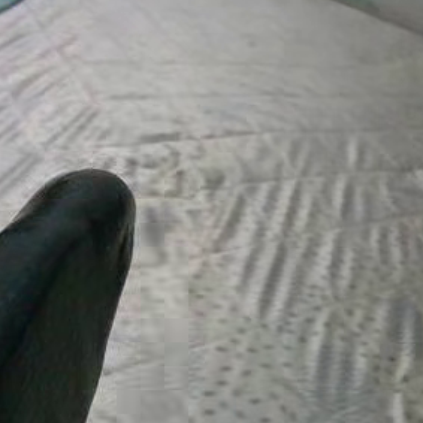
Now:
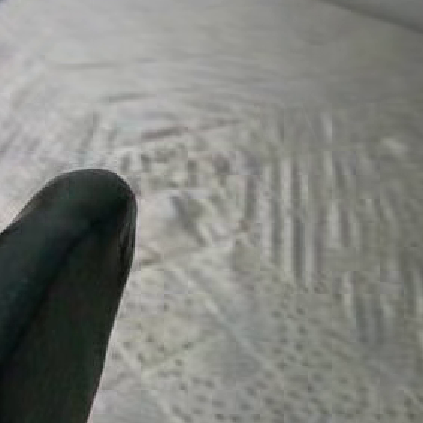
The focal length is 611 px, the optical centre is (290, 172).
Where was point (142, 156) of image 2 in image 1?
[129, 158]
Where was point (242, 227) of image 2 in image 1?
[216, 248]
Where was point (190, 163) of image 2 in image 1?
[180, 172]
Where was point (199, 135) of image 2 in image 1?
[200, 143]
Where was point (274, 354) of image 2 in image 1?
[206, 397]
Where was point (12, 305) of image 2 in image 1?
on the gripper
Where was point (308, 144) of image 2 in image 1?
[323, 166]
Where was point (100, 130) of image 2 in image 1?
[93, 128]
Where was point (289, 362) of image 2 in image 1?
[221, 408]
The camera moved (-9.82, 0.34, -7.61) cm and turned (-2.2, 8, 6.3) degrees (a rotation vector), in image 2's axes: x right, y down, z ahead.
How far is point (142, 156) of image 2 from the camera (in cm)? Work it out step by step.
Match in image 1: (129, 158)
Lens distortion: small
With the camera's turn undone = (129, 158) rotated by (2.2, -8, -6.3) degrees = (32, 157)
Disparity in x = 32 − 142 = -110 px
Pixels from centre = 32 − 290 = -258 px
Depth = (focal length × move right − pixels from centre × move ahead) / disparity = (611 × (-9.82) − (-258) × (-7.61)) / (-110) = (-6000.02 − 1963.38) / (-110) = -7963.4 / (-110) = 72.4 cm
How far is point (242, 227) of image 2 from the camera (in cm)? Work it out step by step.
Match in image 1: (216, 248)
Lens distortion: small
With the camera's turn undone = (216, 248) rotated by (2.2, -8, -6.3) degrees = (136, 239)
Disparity in x = 136 − 242 = -106 px
Pixels from centre = 136 − 290 = -154 px
Depth = (focal length × move right − pixels from centre × move ahead) / disparity = (611 × (-9.82) − (-154) × (-7.61)) / (-106) = (-6000.02 − 1171.94) / (-106) = -7171.96 / (-106) = 67.7 cm
